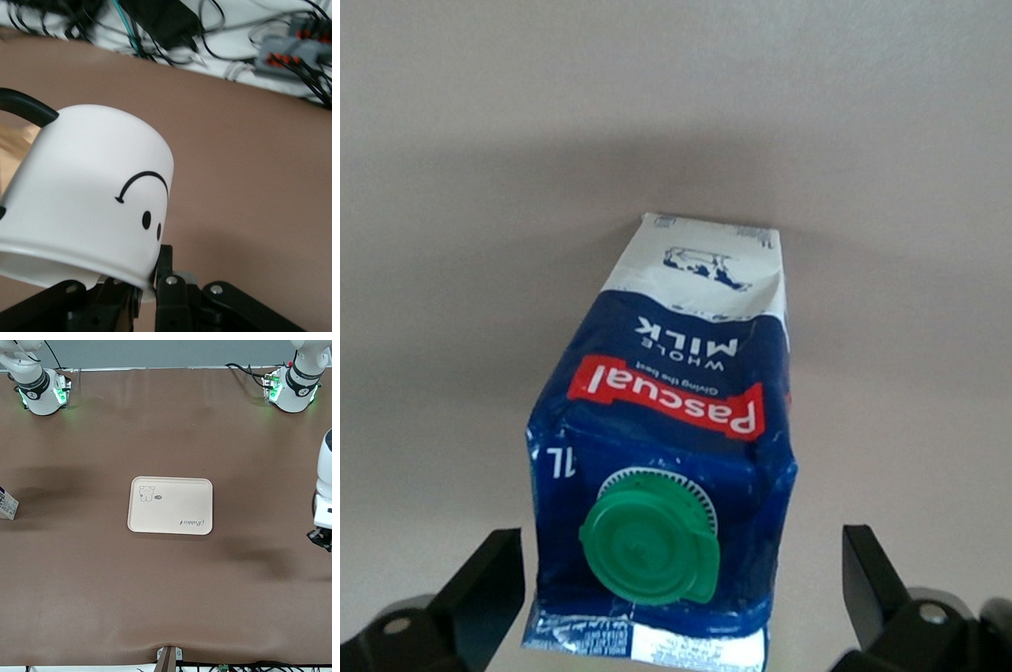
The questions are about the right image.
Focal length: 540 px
left/right shift for the carton located at <667, 464> (cm; count left as positive): 0.2
Up or down in image to aim the fingers at the carton located at <667, 464>: up
